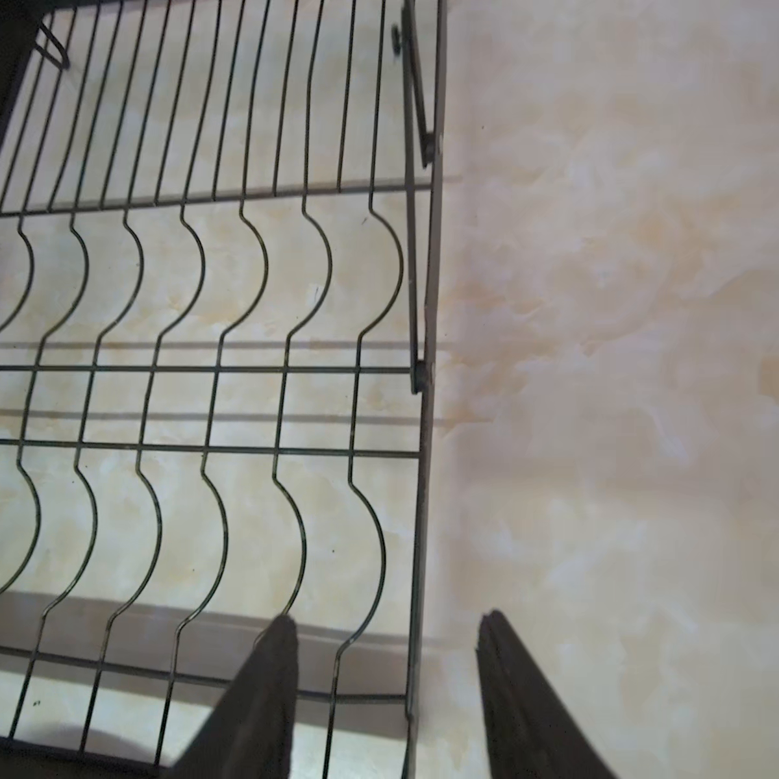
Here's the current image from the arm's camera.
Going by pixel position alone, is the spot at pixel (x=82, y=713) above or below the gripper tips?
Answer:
below
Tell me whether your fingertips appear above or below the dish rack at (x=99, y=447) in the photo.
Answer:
below
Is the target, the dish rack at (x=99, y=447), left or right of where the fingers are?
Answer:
left
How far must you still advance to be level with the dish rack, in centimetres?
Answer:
approx. 13.8cm
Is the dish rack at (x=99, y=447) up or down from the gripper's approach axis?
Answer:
down
